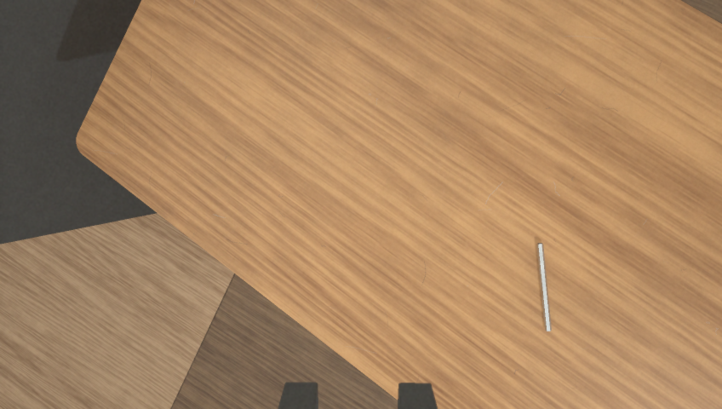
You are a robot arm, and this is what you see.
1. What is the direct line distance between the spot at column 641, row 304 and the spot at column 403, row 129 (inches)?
Roughly 7.9in.
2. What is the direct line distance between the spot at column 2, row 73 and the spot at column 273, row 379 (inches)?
Roughly 15.1in.
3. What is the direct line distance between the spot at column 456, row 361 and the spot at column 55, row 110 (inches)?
Roughly 19.5in.
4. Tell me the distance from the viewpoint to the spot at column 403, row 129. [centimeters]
38.3cm from the camera.
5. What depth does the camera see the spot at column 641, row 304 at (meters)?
0.354m or so.
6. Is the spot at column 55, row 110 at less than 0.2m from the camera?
no
